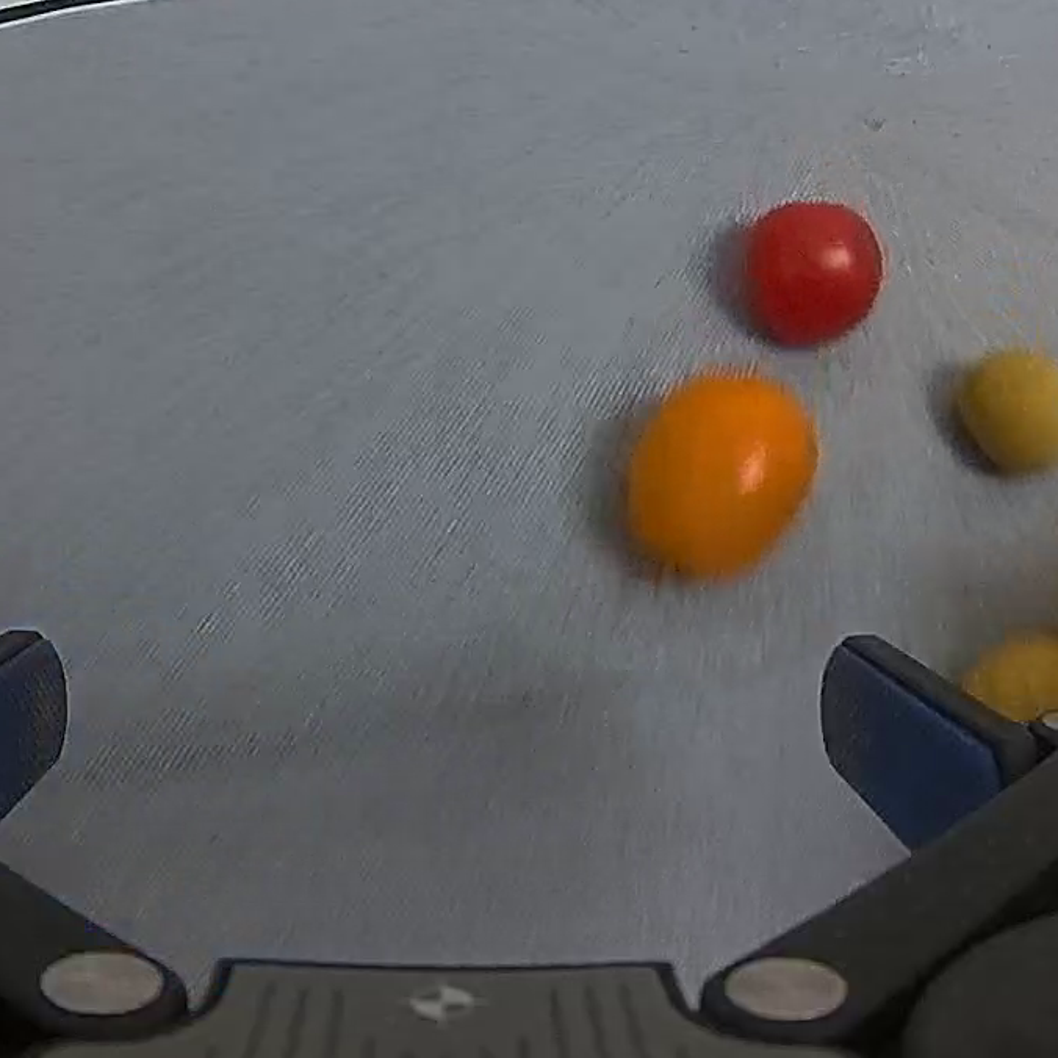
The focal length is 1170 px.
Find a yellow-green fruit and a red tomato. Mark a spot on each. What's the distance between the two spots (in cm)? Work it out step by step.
Yellow-green fruit: at (1019, 409), depth ~ 22.5 cm
Red tomato: at (816, 269), depth ~ 23.5 cm
Offset in the image plane ~ 5.2 cm
Depth offset = 23.5 - 22.5 = 1.0 cm
Straight-line distance = sqrt(offset in the image plane**2 + depth offset**2) = sqrt(5.2**2 + 1.0**2) = 5.3 cm
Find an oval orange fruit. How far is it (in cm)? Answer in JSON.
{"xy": [717, 473], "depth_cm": 20.6}
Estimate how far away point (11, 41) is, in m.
0.285
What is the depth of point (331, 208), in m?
0.261
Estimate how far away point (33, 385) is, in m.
0.236
